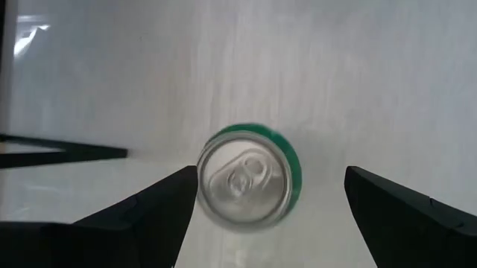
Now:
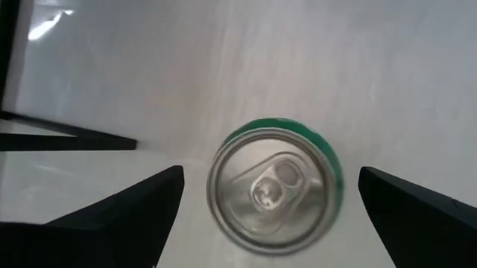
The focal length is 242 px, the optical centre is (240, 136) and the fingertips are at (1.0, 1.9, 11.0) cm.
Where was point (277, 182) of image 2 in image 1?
[246, 173]
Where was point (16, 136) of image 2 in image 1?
[13, 155]
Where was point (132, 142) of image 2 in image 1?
[123, 151]
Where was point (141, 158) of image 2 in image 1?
[133, 166]
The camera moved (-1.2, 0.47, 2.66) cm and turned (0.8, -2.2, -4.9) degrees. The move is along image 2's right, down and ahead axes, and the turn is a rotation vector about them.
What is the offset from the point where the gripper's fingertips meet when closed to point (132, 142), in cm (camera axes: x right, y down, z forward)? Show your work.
In image 1: (123, 151)
Lens distortion: small
Without the rotation = (123, 151) rotated by (-0.8, 2.2, 4.9) degrees = (133, 145)
Disparity in y = 145 - 142 = 3 px, too small to triangulate
Depth by eye ≈ 24.3 cm
Right of the camera ≈ -11.0 cm
Down from the camera ≈ 0.6 cm
Offset = (right, down, depth) - fingertips = (-11.0, 0.6, 24.3) - (1.0, 1.9, 11.0) = (-12.0, -1.3, 13.3) cm
Between the fingers? no
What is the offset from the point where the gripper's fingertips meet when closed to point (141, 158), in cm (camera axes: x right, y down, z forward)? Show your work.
In image 1: (133, 166)
Lens distortion: small
Without the rotation = (133, 166) rotated by (-0.8, 2.2, 4.9) degrees = (141, 160)
Disparity in y = 160 - 158 = 2 px, too small to triangulate
Depth by eye ≈ 25.0 cm
Right of the camera = (x - centre x) × depth / focal length = (141 - 240) × 25.0 / 242 = -10.2 cm
Down from the camera = (y - centre y) × depth / focal length = (158 - 136) × 25.0 / 242 = 2.3 cm
Offset = (right, down, depth) - fingertips = (-10.2, 2.3, 25.0) - (1.0, 1.9, 11.0) = (-11.2, 0.4, 14.0) cm
Between the fingers? no
